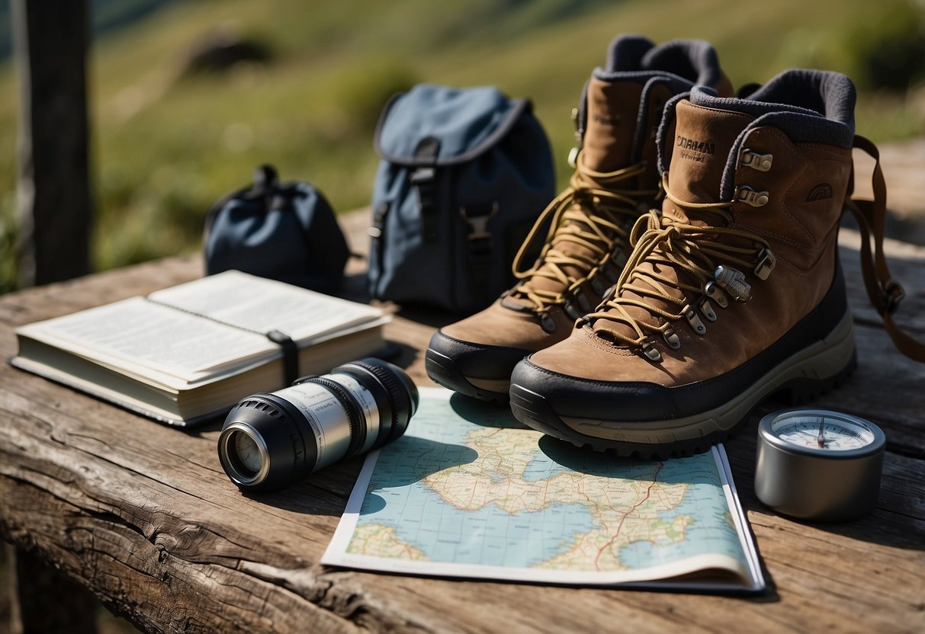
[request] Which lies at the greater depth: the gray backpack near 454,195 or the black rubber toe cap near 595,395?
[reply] The gray backpack.
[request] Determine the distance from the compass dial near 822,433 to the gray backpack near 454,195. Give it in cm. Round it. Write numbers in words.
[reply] Forty-one centimetres.
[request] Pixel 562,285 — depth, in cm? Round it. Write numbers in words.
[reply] Ninety-six centimetres.
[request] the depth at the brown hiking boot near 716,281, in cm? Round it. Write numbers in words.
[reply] Eighty-six centimetres.
